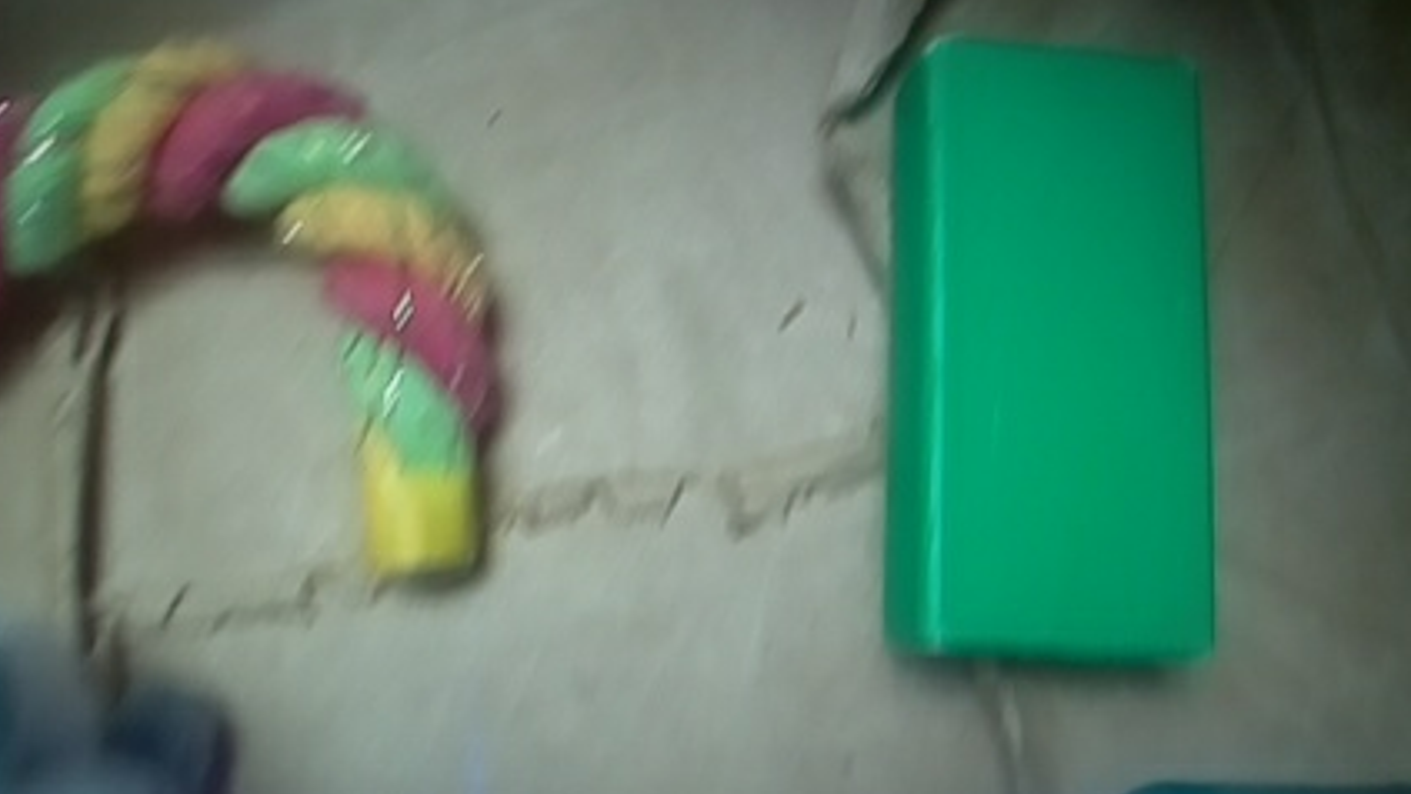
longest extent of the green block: 62 millimeters.
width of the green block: 31 millimeters.
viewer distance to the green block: 105 millimeters.
